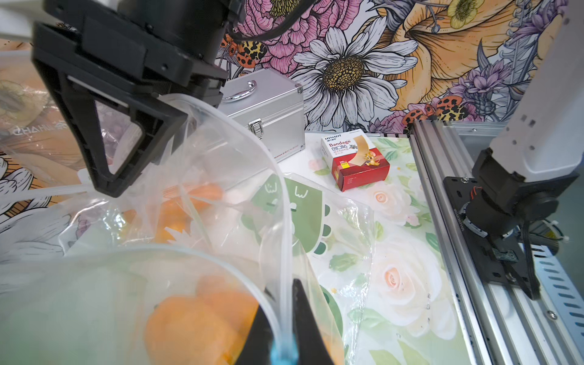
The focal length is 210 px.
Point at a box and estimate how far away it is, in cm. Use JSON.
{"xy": [357, 164], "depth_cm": 44.0}
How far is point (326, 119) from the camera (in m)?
0.645
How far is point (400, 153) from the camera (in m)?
0.512
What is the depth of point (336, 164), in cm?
44.6
